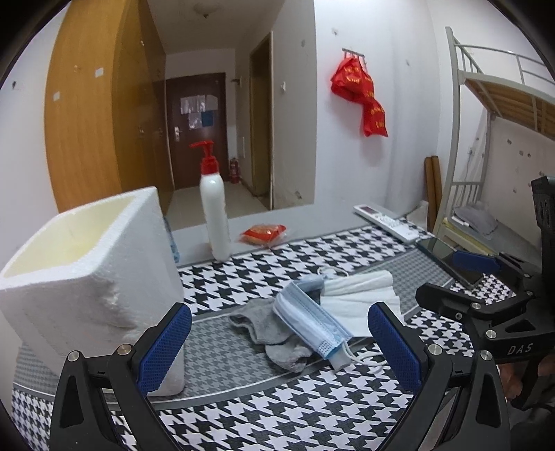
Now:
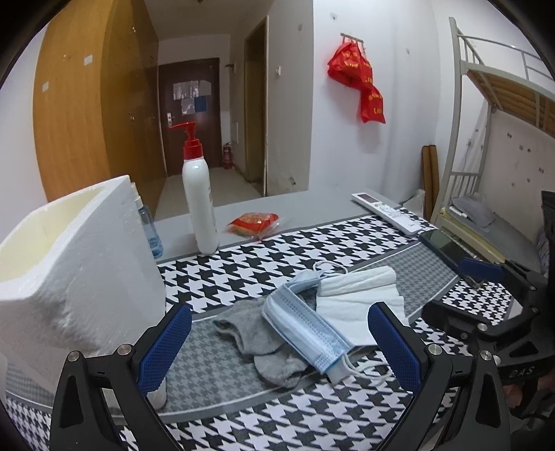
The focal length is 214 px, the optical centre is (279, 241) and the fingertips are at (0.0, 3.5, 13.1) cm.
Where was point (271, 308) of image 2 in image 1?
[281, 303]
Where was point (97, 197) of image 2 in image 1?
[133, 204]
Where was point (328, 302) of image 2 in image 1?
[331, 300]
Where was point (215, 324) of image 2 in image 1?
[230, 319]
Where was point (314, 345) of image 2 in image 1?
[318, 333]
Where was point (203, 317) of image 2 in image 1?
[218, 315]
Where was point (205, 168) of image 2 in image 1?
[220, 183]
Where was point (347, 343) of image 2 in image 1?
[347, 333]
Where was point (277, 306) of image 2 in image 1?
[286, 301]
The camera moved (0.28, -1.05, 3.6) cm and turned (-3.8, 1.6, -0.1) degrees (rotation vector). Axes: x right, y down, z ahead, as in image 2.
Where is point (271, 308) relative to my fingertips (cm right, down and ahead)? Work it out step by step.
In image 1: (281, 303)
Lens distortion: small
With the camera's turn undone = (281, 303) rotated by (3.8, -1.6, 0.1) degrees = (275, 288)
Shift in y = 288 - 308 = -20 px
Pixels from centre = 288 - 241 = 47 px
Depth = (focal length * move down - pixels from centre * move ahead) / shift = (214 * (-1.05) - 47 * 3.6) / (-20) = (-224.7 - 169.2) / (-20) = -393.9 / (-20) = 19.7 cm
Right of the camera ~ -0.8 cm
Down from the camera ~ 6.5 cm
From the fingertips = (right, down, depth) - fingertips = (-0.8, 6.5, 19.7) - (0.0, 3.5, 13.1) = (-0.8, 3.0, 6.6) cm
Between the fingers? no
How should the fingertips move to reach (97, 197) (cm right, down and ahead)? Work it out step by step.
In image 1: (133, 204)
Lens distortion: too large to triangulate
Depth by eye ~ 12.3 cm
Right of the camera ~ -14.6 cm
Down from the camera ~ -3.5 cm
From the fingertips = (right, down, depth) - fingertips = (-14.6, -3.5, 12.3) - (0.0, 3.5, 13.1) = (-14.6, -7.0, -0.8) cm
Between the fingers? no
